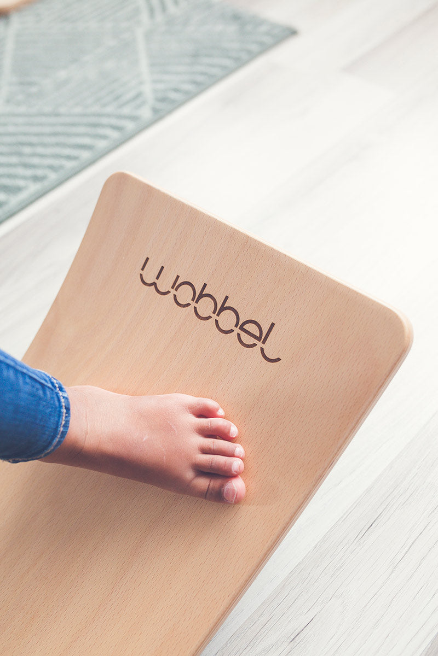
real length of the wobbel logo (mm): 143
